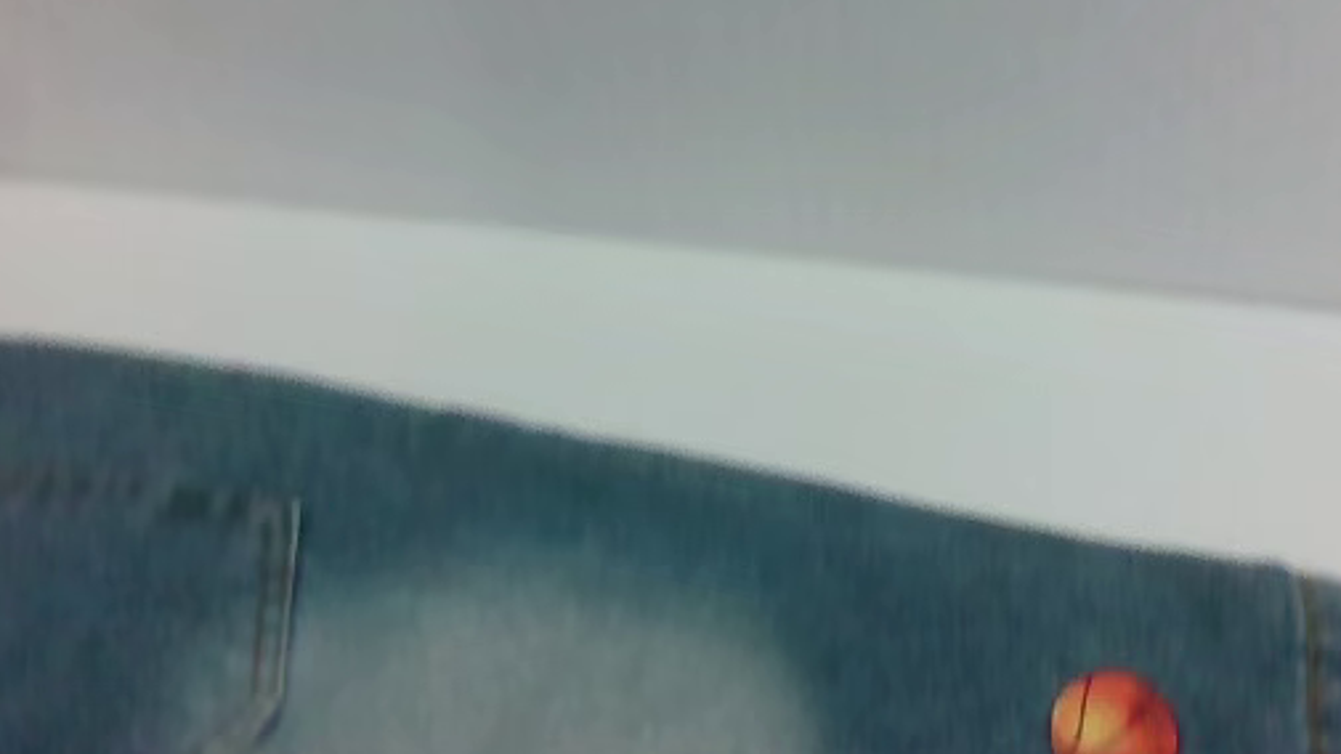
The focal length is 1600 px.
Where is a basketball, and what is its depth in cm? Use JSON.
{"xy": [1111, 726], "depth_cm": 35.4}
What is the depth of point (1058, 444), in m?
0.432
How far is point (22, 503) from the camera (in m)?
0.420
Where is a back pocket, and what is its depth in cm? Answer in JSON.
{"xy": [118, 606], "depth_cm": 39.7}
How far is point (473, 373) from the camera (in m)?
0.471
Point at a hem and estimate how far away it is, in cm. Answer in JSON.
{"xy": [1329, 686], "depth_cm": 36.1}
